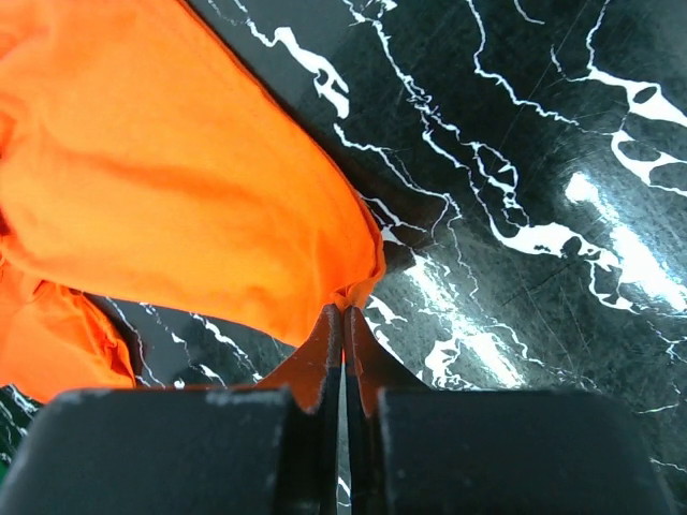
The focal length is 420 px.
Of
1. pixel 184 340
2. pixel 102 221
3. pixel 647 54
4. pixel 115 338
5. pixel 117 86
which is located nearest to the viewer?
pixel 647 54

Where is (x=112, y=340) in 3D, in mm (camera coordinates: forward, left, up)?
(330, 186, -62)

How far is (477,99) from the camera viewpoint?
173 mm

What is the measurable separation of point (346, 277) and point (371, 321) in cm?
3.5

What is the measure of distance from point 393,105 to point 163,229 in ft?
0.52

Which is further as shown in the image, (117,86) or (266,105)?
(117,86)

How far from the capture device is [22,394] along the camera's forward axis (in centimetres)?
45.2

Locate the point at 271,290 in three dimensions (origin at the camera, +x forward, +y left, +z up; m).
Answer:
(0.243, 0.044, -0.016)

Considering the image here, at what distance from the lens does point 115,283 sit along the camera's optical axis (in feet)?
0.94

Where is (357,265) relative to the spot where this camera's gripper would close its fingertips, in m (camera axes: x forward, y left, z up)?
(0.060, -0.007, 0.018)

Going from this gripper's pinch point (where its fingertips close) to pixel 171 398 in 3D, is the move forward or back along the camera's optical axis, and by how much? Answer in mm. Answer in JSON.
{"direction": "back", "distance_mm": 115}

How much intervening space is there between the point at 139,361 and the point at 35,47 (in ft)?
0.75

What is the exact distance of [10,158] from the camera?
0.963 feet

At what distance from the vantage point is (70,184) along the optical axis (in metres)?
0.28

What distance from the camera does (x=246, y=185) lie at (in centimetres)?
22.8

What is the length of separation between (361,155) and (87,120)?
0.18 meters

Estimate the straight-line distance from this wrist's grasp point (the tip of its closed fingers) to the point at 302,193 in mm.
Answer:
89

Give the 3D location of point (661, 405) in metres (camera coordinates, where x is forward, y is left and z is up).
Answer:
(0.186, -0.140, -0.064)

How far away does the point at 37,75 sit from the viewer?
257 mm

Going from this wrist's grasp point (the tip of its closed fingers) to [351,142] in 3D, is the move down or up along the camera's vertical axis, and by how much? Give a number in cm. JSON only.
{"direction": "up", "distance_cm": 7.7}

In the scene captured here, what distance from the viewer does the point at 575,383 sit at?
0.650 ft

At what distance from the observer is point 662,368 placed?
0.18 m

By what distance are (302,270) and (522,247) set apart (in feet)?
0.37

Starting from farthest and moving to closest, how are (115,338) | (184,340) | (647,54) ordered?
(115,338) > (184,340) > (647,54)

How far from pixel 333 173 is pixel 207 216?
8.3 cm

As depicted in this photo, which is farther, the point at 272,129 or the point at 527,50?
the point at 272,129

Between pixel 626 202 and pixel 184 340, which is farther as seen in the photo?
pixel 184 340
